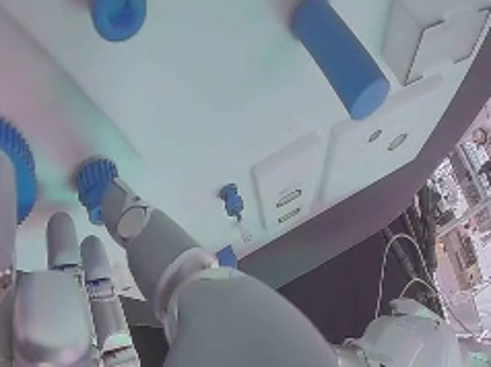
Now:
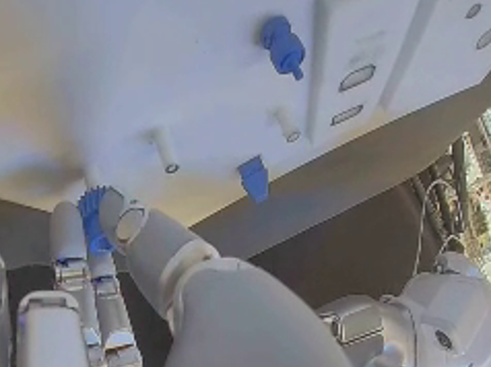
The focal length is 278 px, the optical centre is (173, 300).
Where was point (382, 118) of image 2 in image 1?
[322, 207]
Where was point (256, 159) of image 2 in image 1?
[228, 248]
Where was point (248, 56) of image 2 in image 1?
[213, 203]
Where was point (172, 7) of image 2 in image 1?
[170, 194]
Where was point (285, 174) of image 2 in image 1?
[250, 253]
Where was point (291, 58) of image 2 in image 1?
[235, 209]
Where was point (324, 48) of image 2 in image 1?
[260, 192]
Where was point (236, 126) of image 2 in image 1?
[210, 234]
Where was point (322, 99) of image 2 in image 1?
[266, 213]
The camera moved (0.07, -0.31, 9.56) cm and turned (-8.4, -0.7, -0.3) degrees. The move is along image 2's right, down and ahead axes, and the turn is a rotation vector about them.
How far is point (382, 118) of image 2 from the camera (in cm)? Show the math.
Same point in image 1: (322, 207)
Lens distortion: too large to triangulate
Estimated depth ≈ 18.9 cm
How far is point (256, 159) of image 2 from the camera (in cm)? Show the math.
Same point in image 1: (228, 248)
Lens distortion: too large to triangulate
Estimated depth ≈ 19.6 cm
